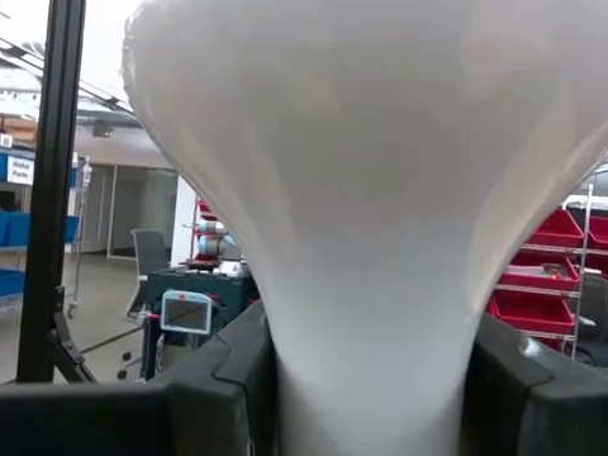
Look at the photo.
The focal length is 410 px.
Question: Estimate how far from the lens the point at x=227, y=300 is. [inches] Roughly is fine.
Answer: 92 in

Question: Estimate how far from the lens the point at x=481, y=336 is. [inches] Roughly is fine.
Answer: 3 in

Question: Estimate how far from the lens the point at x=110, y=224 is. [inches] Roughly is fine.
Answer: 169 in

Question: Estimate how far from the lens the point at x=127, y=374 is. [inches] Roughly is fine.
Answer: 108 in

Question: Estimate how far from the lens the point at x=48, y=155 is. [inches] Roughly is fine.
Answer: 21 in

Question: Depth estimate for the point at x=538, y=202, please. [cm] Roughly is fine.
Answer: 6 cm

